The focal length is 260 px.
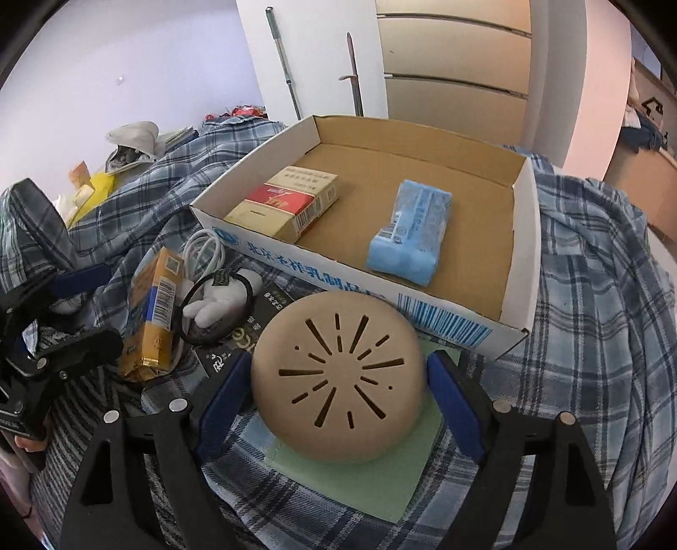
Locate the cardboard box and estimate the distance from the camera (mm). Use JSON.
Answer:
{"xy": [523, 262], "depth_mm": 128}

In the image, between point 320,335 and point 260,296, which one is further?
point 260,296

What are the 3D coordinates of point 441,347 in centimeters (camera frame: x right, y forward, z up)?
(5.6, 13.0, -3.5)

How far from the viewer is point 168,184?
26.7 centimetres

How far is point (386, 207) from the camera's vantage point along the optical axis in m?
0.201

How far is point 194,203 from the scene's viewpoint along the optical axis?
0.589 feet

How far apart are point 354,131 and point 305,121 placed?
0.188ft

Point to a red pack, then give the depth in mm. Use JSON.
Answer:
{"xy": [288, 203], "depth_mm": 183}

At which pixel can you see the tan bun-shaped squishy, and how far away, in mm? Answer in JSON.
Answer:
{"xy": [339, 381], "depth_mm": 102}

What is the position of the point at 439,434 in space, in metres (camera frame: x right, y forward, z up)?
(0.051, 0.105, -0.075)

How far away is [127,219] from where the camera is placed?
0.777 ft

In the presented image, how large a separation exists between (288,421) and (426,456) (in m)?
0.064

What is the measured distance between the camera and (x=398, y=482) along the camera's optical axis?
87 mm

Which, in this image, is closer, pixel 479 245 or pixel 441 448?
pixel 441 448

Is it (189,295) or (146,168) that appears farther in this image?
(146,168)

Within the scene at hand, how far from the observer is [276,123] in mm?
341

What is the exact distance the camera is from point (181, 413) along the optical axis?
0.065 metres

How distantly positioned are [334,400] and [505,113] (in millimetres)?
1002

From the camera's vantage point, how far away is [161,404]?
4.51 inches

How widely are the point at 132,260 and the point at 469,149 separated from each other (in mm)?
346

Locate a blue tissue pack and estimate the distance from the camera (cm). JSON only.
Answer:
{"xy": [413, 231], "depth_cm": 14.8}
